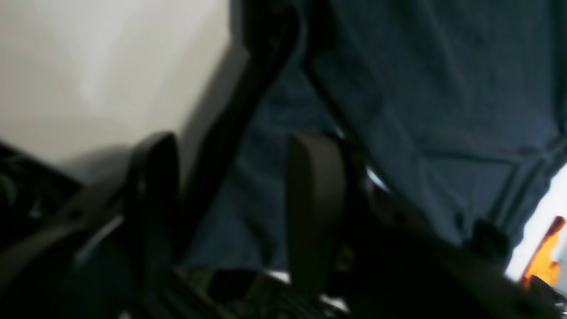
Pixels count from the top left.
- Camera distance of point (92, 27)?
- 0.096 m.
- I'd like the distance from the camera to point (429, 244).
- 0.076 m.
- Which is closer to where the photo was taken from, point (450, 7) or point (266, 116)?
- Point (266, 116).
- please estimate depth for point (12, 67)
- 0.085 m.
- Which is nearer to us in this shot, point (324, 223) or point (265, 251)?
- Point (324, 223).
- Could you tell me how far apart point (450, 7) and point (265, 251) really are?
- 0.167 m.
